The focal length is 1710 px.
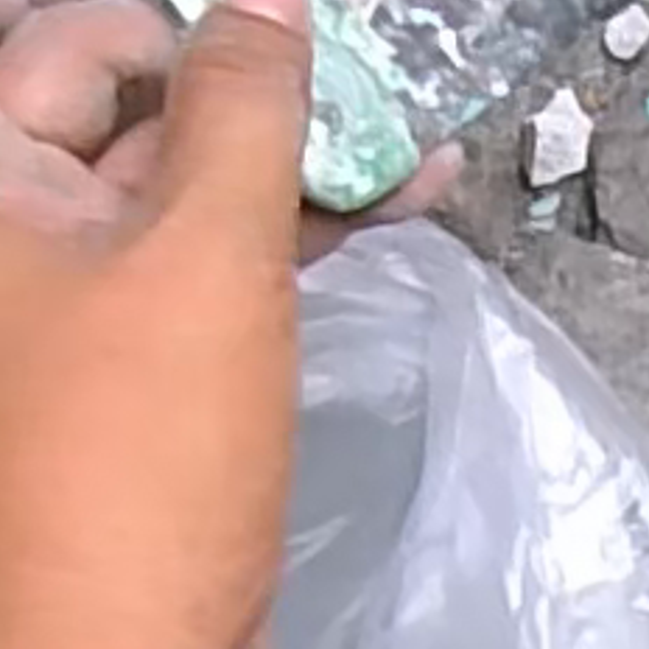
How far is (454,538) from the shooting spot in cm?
52.4

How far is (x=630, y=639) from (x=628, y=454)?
5.9 centimetres

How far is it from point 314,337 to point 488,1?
0.24 meters

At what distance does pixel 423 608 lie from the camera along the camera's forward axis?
0.52m

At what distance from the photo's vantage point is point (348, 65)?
29.1 cm

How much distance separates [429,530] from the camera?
0.53 m

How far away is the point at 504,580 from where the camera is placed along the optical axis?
0.50 m

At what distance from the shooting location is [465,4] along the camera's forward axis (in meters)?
0.30

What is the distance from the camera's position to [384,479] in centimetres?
54.9

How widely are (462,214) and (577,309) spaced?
0.07m

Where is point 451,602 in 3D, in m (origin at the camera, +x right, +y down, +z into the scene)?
(0.039, 0.084, 0.517)

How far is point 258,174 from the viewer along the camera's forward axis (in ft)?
0.82

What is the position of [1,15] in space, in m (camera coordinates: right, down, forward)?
(-0.053, -0.051, 0.285)

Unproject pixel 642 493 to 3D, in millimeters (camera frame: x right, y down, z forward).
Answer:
(99, 53, 531)

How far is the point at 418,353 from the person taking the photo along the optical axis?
54.4cm
